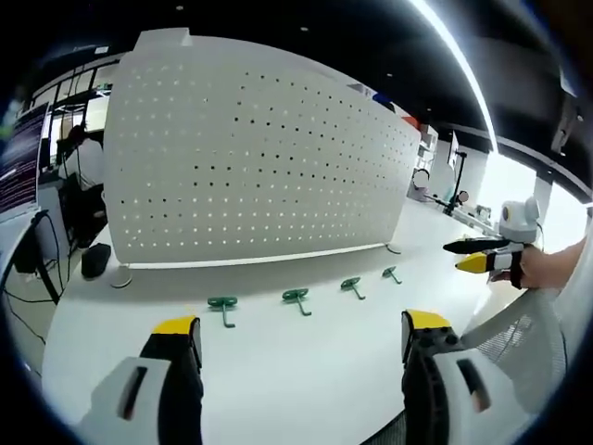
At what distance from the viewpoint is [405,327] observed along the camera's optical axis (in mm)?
93

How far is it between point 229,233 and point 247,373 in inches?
9.03

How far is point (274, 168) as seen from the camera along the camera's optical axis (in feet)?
1.04

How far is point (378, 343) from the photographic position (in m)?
0.24

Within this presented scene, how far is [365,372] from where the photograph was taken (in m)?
0.19

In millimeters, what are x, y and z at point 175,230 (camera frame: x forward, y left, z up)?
(278, 205, -6)

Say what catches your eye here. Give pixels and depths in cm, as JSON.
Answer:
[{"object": "white table", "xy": [306, 380], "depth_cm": 17.5}, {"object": "tall white perforated mounting plate", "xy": [250, 158], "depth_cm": 28.9}]

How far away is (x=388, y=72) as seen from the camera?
2.28 meters

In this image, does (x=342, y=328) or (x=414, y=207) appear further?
(x=414, y=207)

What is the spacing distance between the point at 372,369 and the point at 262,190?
12.62 inches

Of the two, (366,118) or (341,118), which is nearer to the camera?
(341,118)

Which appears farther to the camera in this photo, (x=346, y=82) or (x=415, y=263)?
(x=346, y=82)

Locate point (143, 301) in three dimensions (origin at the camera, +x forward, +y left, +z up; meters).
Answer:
(0.210, 0.237, -0.114)

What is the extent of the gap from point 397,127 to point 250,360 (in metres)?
0.55

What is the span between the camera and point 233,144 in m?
0.27

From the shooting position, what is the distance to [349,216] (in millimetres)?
449

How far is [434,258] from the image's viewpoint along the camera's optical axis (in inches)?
22.05

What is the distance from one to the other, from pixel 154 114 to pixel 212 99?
0.298 ft
